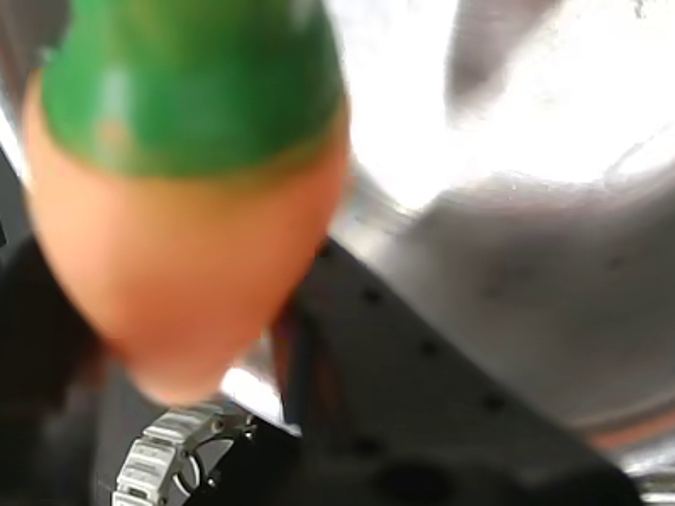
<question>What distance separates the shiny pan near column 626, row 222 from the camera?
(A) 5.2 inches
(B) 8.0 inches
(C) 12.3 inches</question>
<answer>B</answer>
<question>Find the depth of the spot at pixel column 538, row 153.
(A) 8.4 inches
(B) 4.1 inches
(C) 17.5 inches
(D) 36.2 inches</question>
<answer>A</answer>
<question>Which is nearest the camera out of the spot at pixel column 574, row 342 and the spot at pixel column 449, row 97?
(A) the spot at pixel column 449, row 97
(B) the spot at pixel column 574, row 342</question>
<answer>B</answer>
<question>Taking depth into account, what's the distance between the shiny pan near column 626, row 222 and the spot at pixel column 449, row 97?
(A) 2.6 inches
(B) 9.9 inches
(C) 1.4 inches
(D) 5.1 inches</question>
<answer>A</answer>
